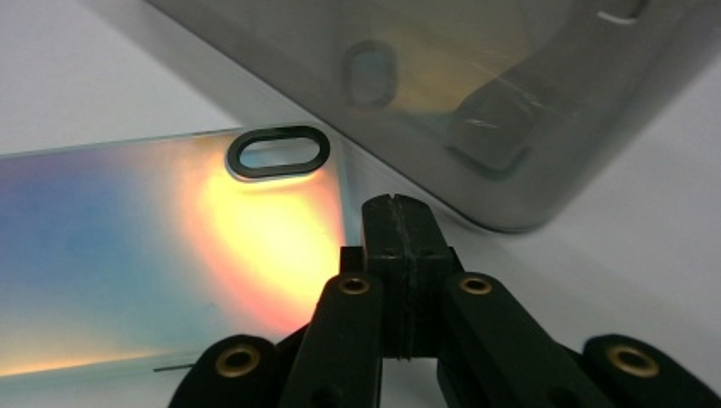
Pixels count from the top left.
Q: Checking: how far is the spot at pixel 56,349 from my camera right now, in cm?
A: 10.1
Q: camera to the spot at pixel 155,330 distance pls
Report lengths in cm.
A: 10.3
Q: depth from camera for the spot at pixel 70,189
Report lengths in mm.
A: 128
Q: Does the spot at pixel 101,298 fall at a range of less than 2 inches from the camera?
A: No
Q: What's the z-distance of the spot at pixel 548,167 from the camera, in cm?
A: 8.7
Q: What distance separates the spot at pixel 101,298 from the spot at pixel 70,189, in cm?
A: 4.6
